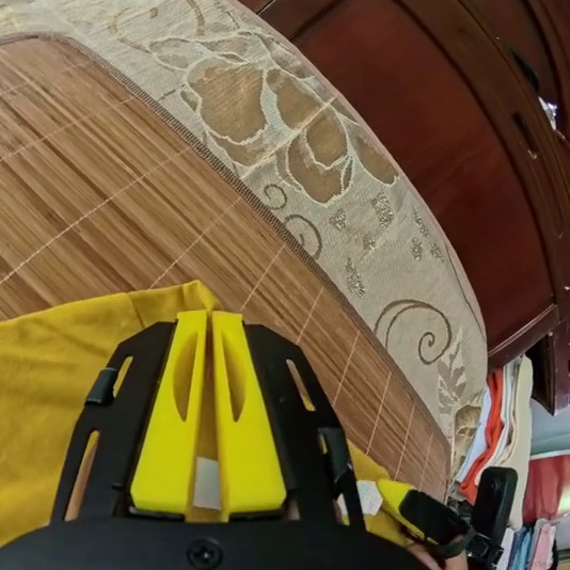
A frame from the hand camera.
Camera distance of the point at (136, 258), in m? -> 0.220
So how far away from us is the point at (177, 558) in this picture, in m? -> 0.037
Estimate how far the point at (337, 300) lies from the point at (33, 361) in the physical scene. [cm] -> 33.7
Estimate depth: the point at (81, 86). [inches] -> 9.6
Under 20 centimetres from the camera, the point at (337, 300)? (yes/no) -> no
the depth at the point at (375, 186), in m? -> 0.443
